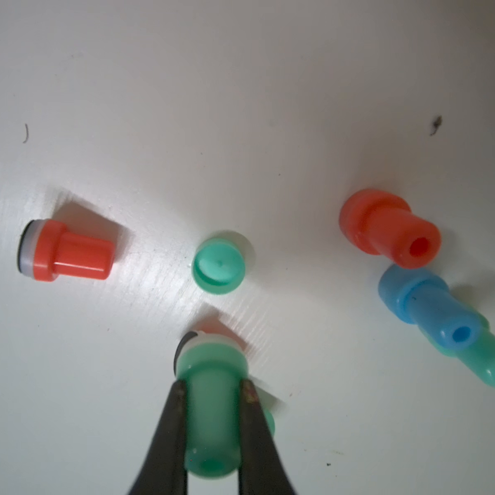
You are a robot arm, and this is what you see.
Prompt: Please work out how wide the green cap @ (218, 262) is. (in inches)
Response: Roughly 1.0 in.

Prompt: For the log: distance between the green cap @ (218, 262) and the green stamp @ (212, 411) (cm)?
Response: Roughly 7.2 cm.

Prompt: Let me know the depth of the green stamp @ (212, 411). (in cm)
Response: Roughly 7.6 cm.

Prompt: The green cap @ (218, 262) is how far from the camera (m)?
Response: Roughly 0.140 m.

